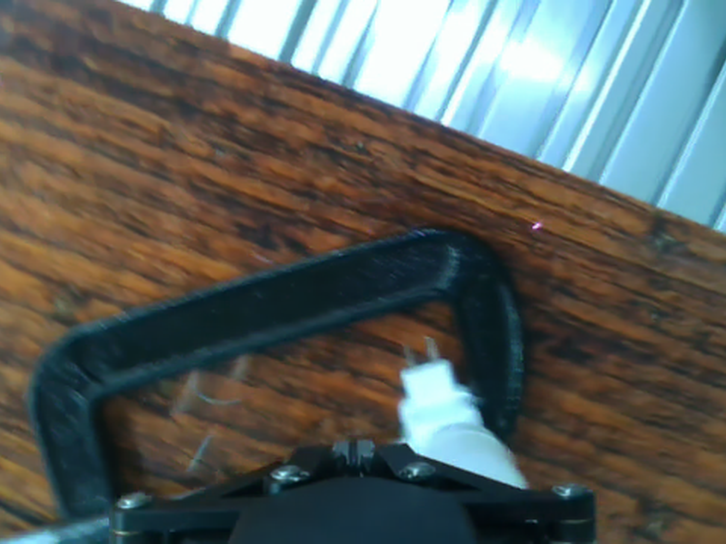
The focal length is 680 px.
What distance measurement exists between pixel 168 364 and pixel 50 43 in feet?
0.660

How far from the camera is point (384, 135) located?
41.0 cm

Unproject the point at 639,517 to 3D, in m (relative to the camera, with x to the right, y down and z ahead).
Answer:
(0.173, 0.154, 0.432)

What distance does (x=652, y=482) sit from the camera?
43.0 centimetres

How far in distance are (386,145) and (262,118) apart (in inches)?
2.99

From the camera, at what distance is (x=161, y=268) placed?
41.4 cm

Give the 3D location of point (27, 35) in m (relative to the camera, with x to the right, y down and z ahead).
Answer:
(-0.196, -0.138, 0.401)

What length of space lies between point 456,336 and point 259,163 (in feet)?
0.522

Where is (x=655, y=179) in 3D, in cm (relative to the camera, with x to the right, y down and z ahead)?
(17.8, -5.7, 41.6)

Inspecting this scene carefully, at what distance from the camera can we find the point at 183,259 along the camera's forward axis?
414 mm

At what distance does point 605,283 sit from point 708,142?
0.344 ft

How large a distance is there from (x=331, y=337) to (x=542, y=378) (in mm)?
133

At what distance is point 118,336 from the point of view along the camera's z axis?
40.7cm

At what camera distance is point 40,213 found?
41.0 centimetres

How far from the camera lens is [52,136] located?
1.334ft

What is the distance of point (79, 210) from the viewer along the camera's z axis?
41.1cm

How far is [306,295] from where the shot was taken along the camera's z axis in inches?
15.98

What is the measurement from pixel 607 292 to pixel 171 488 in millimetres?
295
